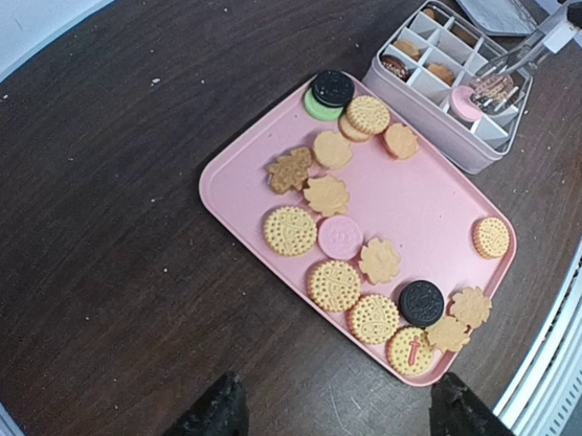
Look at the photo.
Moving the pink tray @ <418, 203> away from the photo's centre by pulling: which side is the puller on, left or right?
Right.

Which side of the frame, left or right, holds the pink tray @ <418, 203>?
Right.

